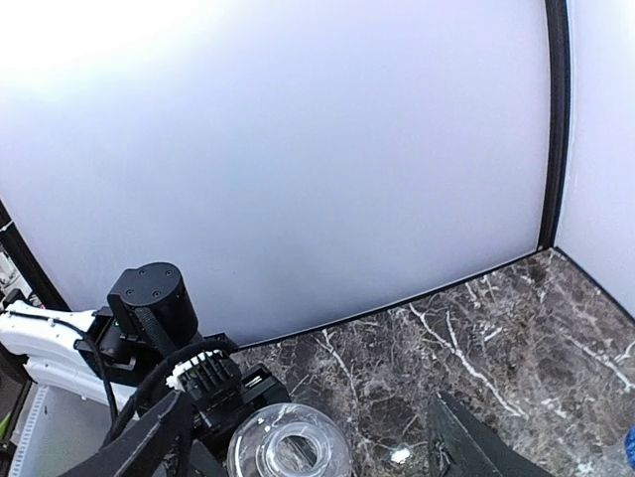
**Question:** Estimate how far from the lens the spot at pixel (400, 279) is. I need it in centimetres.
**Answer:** 63.0

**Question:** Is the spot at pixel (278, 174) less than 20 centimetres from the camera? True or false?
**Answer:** false

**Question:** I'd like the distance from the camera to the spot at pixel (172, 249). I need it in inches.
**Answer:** 20.5

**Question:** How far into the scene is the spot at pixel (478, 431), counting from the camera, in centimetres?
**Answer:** 6.6

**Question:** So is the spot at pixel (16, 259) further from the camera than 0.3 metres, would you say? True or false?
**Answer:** true

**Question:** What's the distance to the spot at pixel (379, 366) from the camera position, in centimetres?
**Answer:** 49.5

